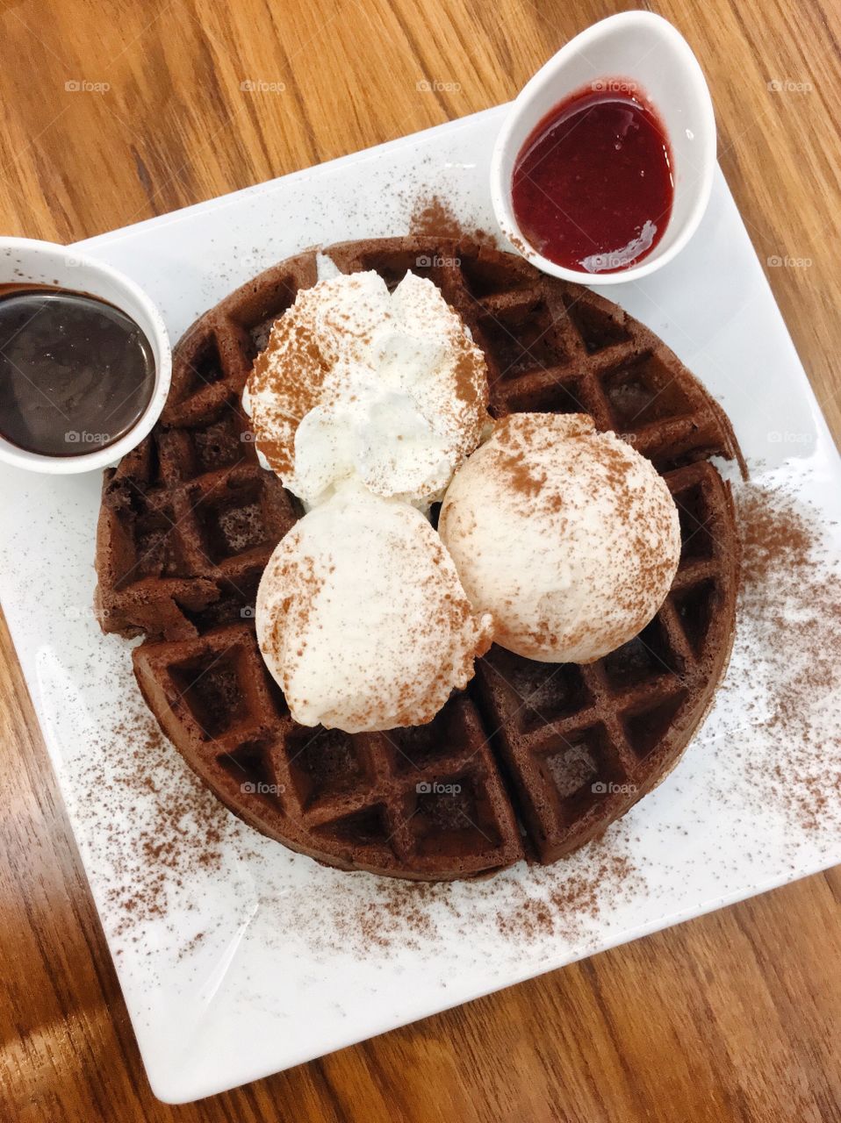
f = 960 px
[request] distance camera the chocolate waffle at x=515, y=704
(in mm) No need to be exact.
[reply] 270 mm
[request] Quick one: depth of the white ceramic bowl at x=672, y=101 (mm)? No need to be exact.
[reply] 264 mm
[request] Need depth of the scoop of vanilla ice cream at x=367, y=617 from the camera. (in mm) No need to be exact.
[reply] 232 mm
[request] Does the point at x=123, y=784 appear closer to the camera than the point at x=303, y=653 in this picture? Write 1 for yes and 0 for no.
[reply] 0
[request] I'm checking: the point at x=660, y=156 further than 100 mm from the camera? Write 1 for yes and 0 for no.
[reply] 1
